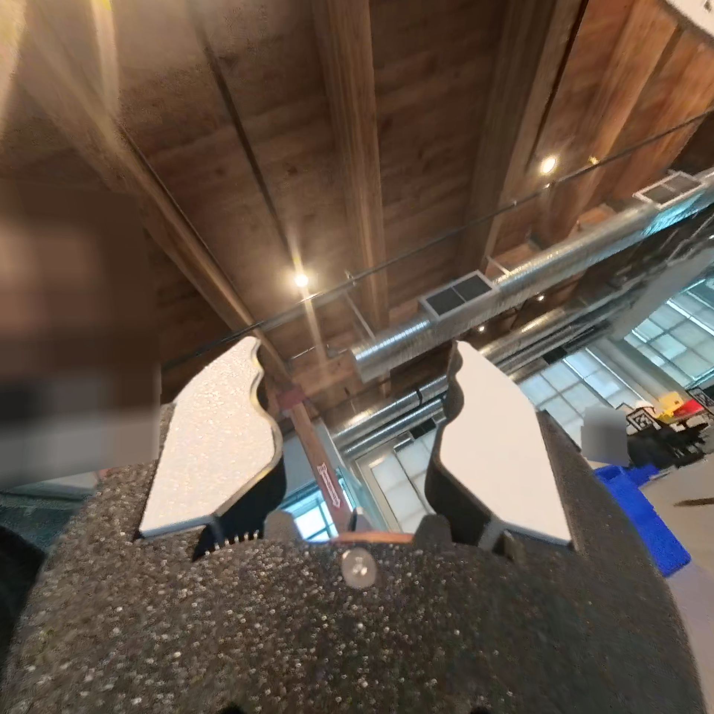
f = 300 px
(1) Can you tell how far the spot at pixel <225, 171> is from the camera?
A. 186 cm
B. 67 cm
C. 311 cm
D. 112 cm
Solution: A. 186 cm
(2) quick q: the spot at pixel <260, 83> farther from cam than the spot at pixel <678, 185>?
A. No
B. Yes
Solution: A. No
(3) Along the viewing direction, how far away is the spot at pixel <340, 366>?
A. 251 cm
B. 127 cm
C. 179 cm
D. 352 cm
Solution: D. 352 cm
